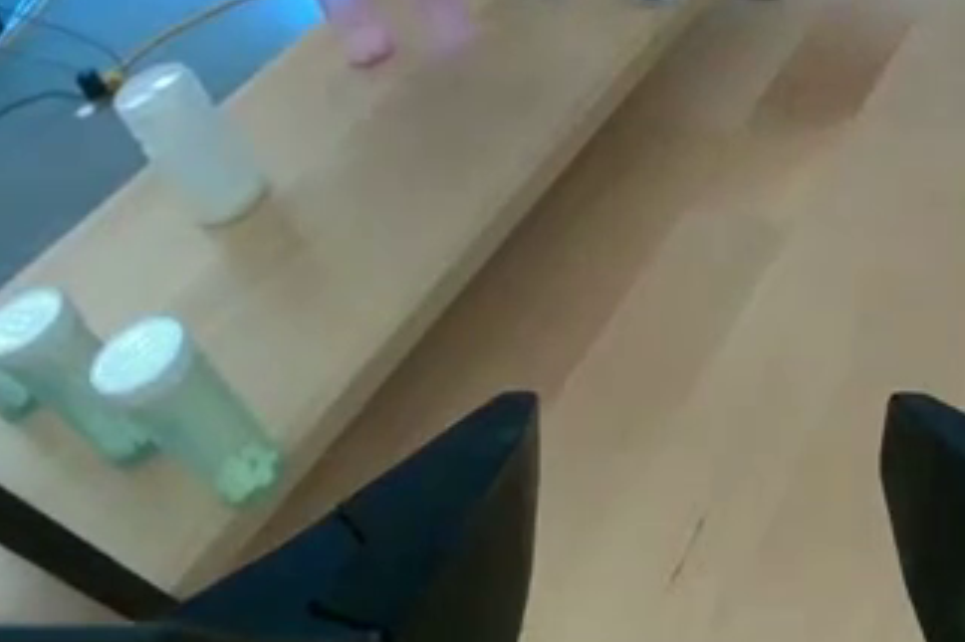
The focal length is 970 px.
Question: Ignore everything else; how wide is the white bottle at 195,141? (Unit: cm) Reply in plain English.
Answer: In reality, the white bottle at 195,141 is 3.4 centimeters wide.

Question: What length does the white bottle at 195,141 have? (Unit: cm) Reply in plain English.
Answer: Measured end to end, the white bottle at 195,141 is approximately 6.7 centimeters.

